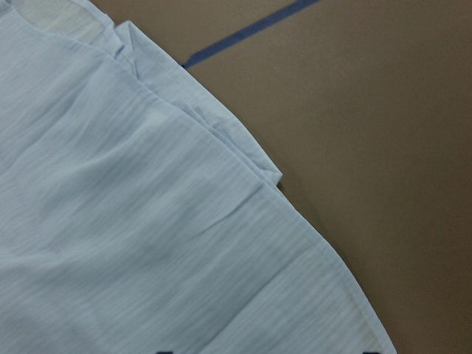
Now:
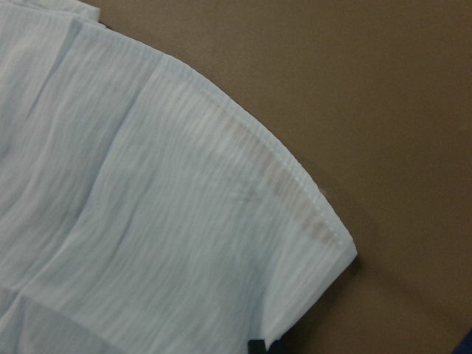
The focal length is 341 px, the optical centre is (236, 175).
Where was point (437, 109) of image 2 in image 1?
out of view
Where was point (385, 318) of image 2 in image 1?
out of view
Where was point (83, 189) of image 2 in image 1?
[223, 330]
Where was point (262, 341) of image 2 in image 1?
out of view
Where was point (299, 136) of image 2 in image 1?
out of view
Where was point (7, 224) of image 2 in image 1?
[154, 328]
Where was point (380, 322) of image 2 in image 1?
out of view
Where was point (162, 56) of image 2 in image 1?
[320, 239]
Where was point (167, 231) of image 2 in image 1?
out of view
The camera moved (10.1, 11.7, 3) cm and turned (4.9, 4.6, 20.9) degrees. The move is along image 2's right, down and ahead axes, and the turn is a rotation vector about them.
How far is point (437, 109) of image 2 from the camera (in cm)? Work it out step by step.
Match in image 1: out of view, so can't triangulate
Depth by eye ≈ 17.1 cm
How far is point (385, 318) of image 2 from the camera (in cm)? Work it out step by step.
Match in image 1: out of view, so can't triangulate
Depth by eye ≈ 15.3 cm
